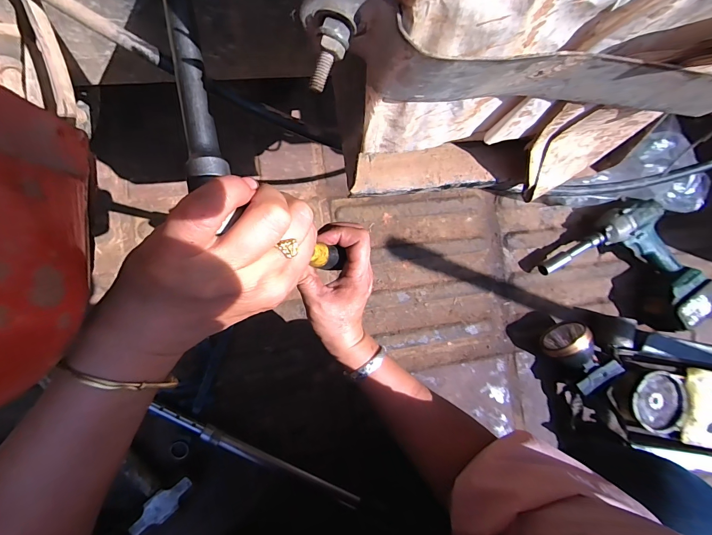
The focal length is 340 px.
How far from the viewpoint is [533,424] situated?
2.129 ft

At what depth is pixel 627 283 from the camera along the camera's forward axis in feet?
2.30

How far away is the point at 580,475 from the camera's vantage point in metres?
0.28

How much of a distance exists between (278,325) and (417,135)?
43.8cm

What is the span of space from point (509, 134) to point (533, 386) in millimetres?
597

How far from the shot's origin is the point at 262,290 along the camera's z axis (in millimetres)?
173

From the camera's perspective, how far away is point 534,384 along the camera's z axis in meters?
0.65

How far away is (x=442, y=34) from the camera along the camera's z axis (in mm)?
123

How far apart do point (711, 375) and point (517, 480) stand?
65.7cm

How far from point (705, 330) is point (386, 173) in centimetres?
90.5

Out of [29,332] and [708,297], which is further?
[708,297]

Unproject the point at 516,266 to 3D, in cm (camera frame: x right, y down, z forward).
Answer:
(29.9, -0.1, 65.9)

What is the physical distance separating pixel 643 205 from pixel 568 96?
62.6cm

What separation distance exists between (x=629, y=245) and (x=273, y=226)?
768 millimetres

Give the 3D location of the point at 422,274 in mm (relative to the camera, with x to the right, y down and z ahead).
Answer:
(117, 12, 619)

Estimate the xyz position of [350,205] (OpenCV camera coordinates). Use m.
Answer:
(-0.010, -0.103, 0.587)

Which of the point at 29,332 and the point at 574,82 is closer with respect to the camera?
the point at 29,332

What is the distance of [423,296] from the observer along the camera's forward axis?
2.012ft

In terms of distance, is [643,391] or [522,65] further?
[643,391]

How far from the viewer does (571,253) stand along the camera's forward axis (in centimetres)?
64.4

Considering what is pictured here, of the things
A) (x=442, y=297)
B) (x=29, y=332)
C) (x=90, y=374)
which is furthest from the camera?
(x=442, y=297)

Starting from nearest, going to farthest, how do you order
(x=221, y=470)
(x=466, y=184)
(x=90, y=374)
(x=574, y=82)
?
(x=574, y=82) → (x=90, y=374) → (x=466, y=184) → (x=221, y=470)

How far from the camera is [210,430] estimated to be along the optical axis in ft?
1.62
